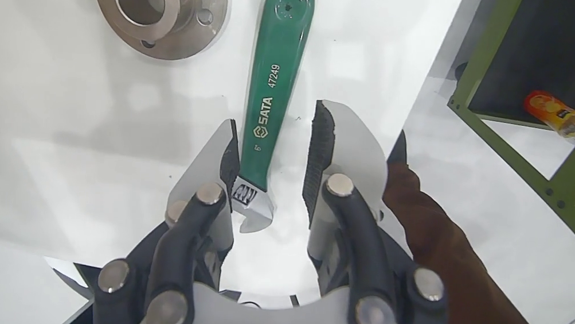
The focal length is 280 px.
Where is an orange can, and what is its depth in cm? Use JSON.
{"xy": [555, 112], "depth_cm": 56.7}
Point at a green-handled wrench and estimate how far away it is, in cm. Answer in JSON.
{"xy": [272, 79], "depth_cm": 12.6}
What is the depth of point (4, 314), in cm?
163.3
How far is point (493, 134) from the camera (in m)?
0.517
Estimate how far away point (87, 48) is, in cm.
13.5
